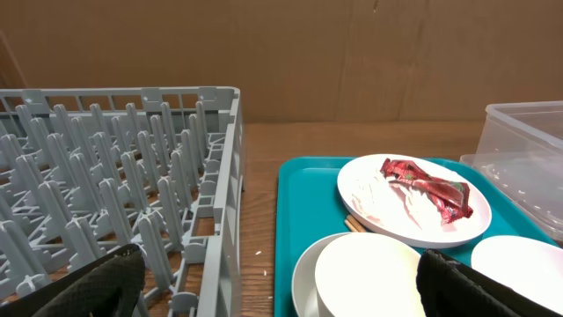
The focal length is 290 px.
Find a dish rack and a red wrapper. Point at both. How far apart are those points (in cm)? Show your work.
Dish rack: at (86, 196), depth ~ 32.3 cm
Red wrapper: at (449, 193), depth ~ 33.7 cm
Offset in the image plane ~ 42.1 cm
Depth offset = 33.7 - 32.3 = 1.4 cm
Total distance = sqrt(offset in the image plane**2 + depth offset**2) = sqrt(42.1**2 + 1.4**2) = 42.1 cm
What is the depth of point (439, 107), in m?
0.63
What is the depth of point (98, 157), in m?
0.43
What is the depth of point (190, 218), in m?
0.34
